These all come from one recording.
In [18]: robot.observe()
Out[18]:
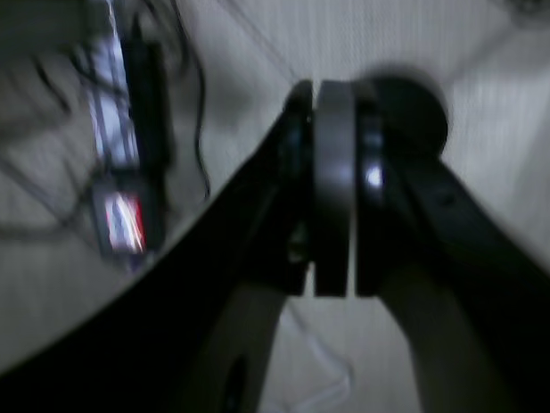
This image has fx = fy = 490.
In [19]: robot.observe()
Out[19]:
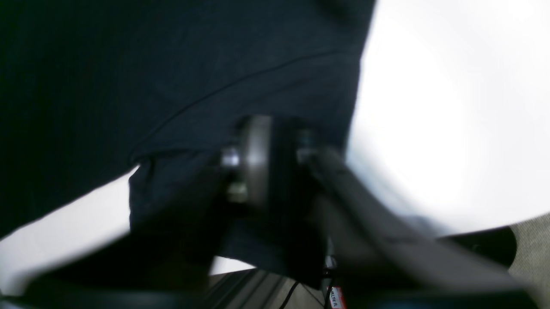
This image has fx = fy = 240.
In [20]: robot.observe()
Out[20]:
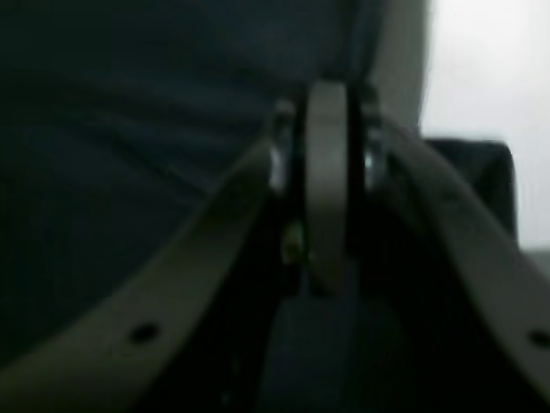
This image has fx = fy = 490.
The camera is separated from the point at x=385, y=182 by 9.2 cm.
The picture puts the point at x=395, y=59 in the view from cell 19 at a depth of 15.0 cm.
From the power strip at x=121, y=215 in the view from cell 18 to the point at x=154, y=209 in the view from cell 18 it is 5.0 cm.
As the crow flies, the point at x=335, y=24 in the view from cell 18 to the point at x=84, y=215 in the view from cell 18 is 54.8 cm.
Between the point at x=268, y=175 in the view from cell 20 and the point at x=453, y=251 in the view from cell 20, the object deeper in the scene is the point at x=268, y=175 in the view from cell 20.
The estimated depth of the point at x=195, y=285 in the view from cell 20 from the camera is 6.9 cm.
